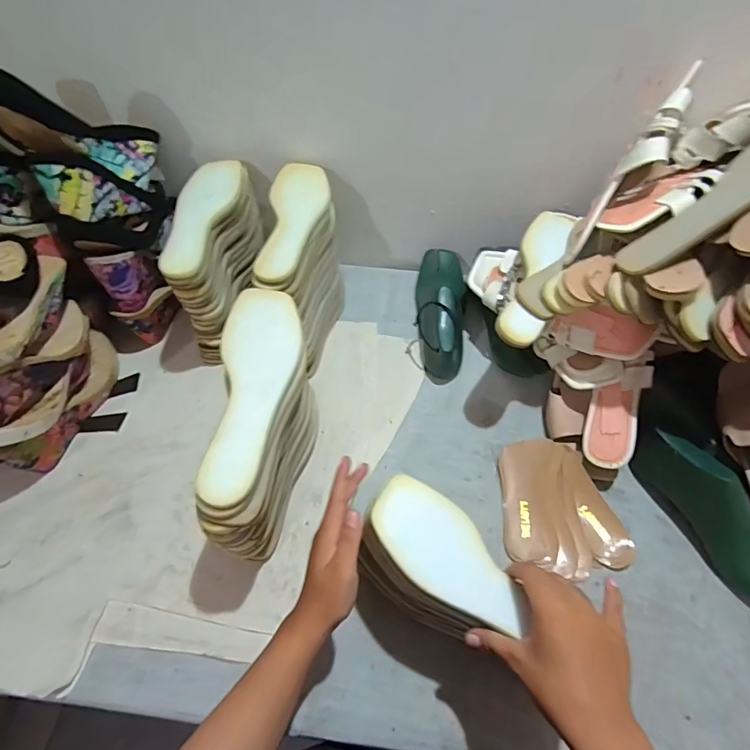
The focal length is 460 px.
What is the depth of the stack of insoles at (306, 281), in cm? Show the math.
Opposite edges: (285, 164), (310, 377)
True size ≈ 32.3 cm
Size in the image = √((310 − 285)² + (377 − 164)²) = 214 px
Distance = focal length × true size / size in the image = 460 × 32.3 / 214 = 69.4 cm
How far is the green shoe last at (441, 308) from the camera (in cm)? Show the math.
Opposite edges: (440, 248), (440, 383)
True size ≈ 21.8 cm
Size in the image = 383 − 248 = 135 px
Distance = focal length × true size / size in the image = 460 × 21.8 / 135 = 74.3 cm
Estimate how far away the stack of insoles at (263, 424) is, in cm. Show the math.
Opposite edges: (284, 292), (237, 555)
True size ≈ 31.1 cm
Size in the image = √((284 − 237)² + (555 − 292)²) = 267 px
Distance = focal length × true size / size in the image = 460 × 31.1 / 267 = 53.6 cm
